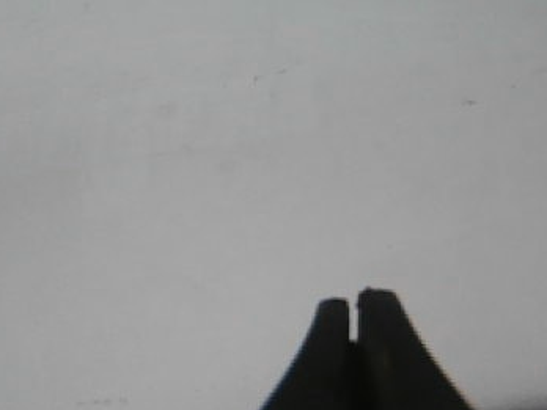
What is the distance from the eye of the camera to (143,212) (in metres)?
0.337

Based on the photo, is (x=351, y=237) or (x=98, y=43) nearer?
(x=351, y=237)

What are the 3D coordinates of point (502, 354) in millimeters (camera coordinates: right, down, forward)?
(89, 58, 299)

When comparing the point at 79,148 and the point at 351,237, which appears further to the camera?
the point at 79,148

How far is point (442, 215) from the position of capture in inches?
12.41

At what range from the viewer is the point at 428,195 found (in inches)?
12.52

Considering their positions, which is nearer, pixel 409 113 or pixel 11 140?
pixel 409 113

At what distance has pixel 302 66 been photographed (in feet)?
1.116

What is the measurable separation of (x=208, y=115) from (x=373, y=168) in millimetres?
77

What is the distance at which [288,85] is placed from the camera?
1.114 feet

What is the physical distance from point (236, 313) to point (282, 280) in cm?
2.2

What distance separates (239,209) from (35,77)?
0.114 meters

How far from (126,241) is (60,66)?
8.8 centimetres

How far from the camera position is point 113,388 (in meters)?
0.321

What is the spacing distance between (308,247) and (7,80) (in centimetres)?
15.7

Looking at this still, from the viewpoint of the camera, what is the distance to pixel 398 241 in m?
0.316

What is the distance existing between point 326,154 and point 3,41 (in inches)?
6.25

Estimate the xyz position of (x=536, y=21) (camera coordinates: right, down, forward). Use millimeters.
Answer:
(116, -81, 328)

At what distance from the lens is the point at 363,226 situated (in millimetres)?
320

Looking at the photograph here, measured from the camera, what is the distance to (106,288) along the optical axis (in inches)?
13.04

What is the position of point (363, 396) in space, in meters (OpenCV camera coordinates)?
(0.011, 0.023, 0.095)
